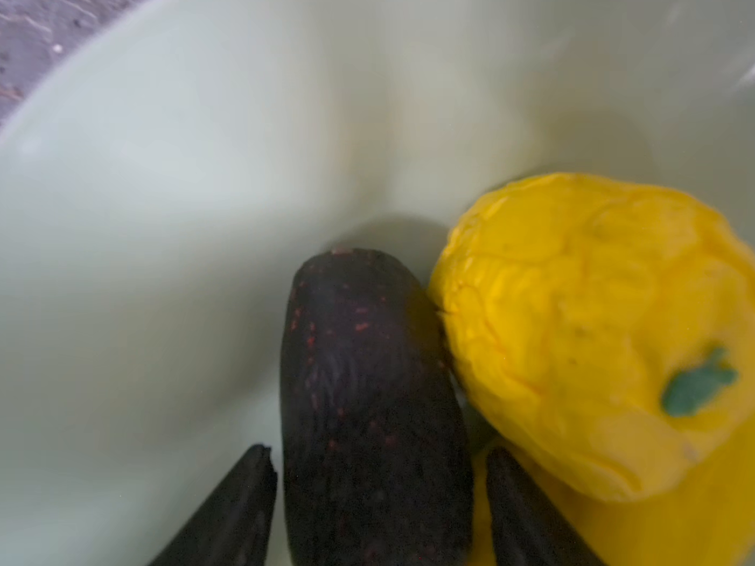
Operator: In the horizontal range covered by the avocado at x=372, y=381 and the round bumpy yellow fruit at x=601, y=325, is the round bumpy yellow fruit at x=601, y=325 at the left or right end?
Robot: right
Operator: If someone looked at this image through the back of the sheet, on which side of the avocado at x=372, y=381 would they see the long yellow fruit at x=707, y=499, right or left?
Robot: left
Operator: Which of the gripper's sides, right or left, faces away from the round bumpy yellow fruit at x=601, y=325 from the wrist camera's view?
Robot: left
Operator: If rows were numbered upward starting from the bottom edge, which of the long yellow fruit at x=707, y=499 or the avocado at x=372, y=381 would be in a lower-numbered row?
Robot: the long yellow fruit
Operator: Pulling the long yellow fruit at x=707, y=499 toward the side edge of the photo it's closest to: left or right?
Robot: right
